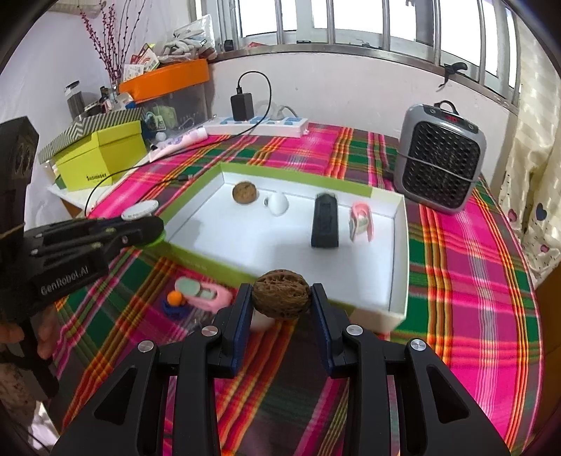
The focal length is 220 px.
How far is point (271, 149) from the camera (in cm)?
37.3
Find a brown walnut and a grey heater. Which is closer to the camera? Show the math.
Brown walnut: at (281, 298), depth ~ 10.1 cm
Grey heater: at (440, 163), depth ~ 19.3 cm
Compare the depths: 10.1 < 19.3
Closer: brown walnut
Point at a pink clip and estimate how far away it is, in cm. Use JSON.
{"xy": [361, 218], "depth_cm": 21.0}
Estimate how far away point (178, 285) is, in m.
0.161
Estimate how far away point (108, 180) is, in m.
0.349
